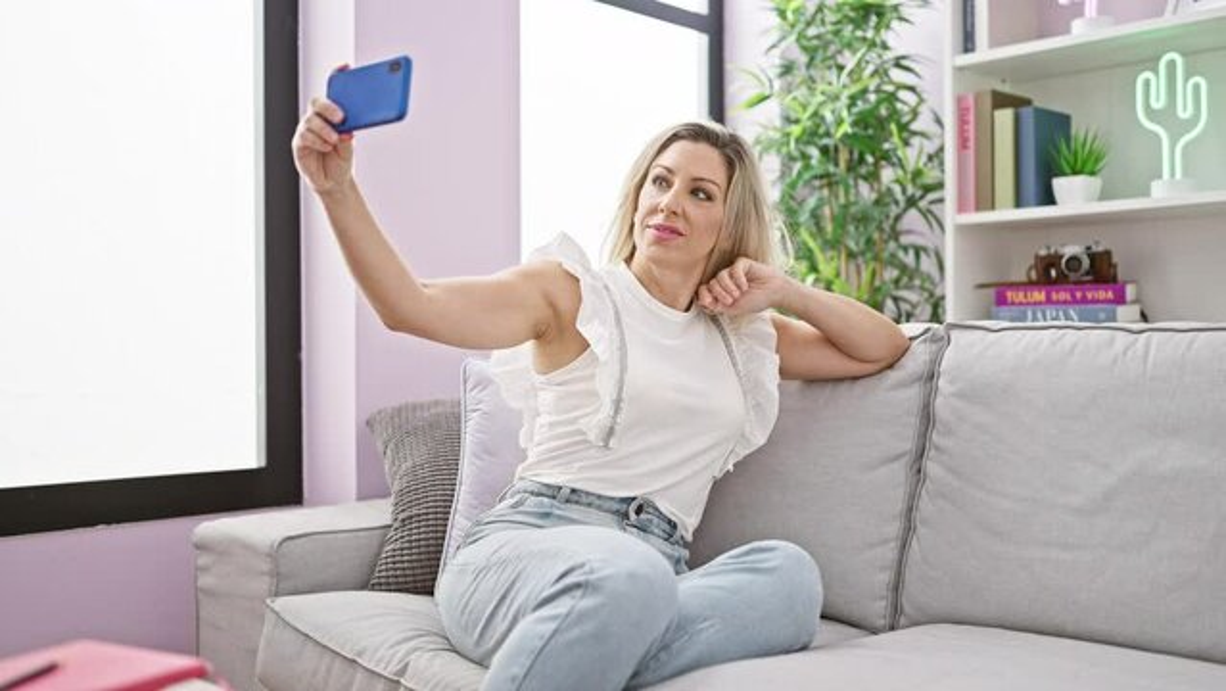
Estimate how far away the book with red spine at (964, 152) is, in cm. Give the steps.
Edge pixels: (966, 93), (966, 212)
Real size ~ 29.5 cm
Size in the image = 212 - 93 = 119 px
Focal length ~ 1190 px
Distance = focal length * real size / size in the image = 1190 * 29.5 / 119 = 295.0 cm
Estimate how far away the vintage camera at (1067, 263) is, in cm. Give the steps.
Edge pixels: (1027, 268), (1117, 266)
Real size ~ 21.5 cm
Size in the image = sqrt((1117 - 1027)**2 + (268 - 266)**2) = 90 px
Distance = focal length * real size / size in the image = 1190 * 21.5 / 90 = 284.3 cm
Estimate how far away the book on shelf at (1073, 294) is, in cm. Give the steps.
Edge pixels: (992, 296), (1137, 293)
Real size ~ 33.8 cm
Size in the image = sqrt((1137 - 992)**2 + (296 - 293)**2) = 145 px
Distance = focal length * real size / size in the image = 1190 * 33.8 / 145 = 277.4 cm
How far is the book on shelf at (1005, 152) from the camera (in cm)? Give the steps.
Edge pixels: (1005, 107), (1005, 209)
Real size ~ 24.8 cm
Size in the image = 209 - 107 = 102 px
Distance = focal length * real size / size in the image = 1190 * 24.8 / 102 = 289.3 cm
